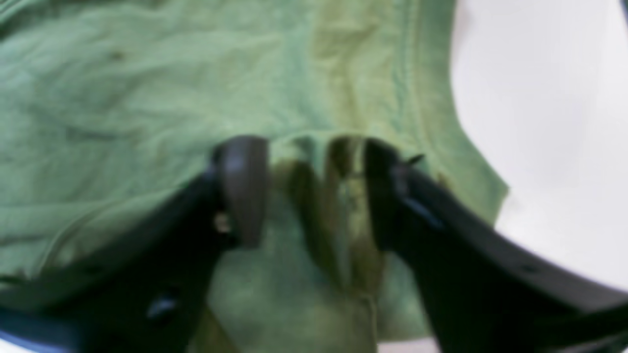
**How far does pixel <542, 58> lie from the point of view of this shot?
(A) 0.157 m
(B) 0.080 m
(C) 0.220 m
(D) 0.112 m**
(A)

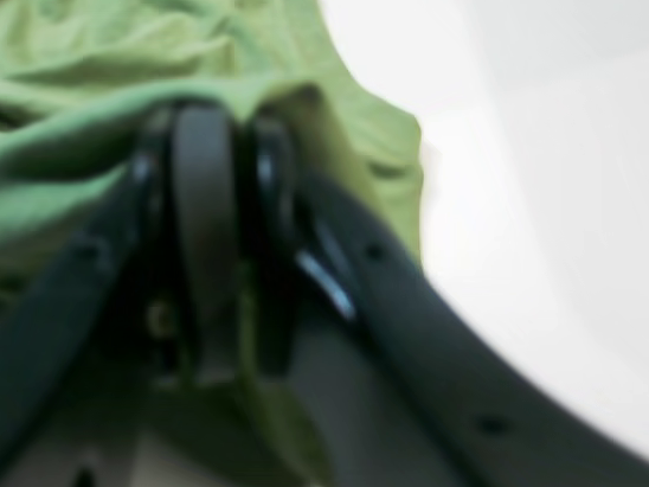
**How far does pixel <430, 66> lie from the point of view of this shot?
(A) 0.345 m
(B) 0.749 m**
(A)

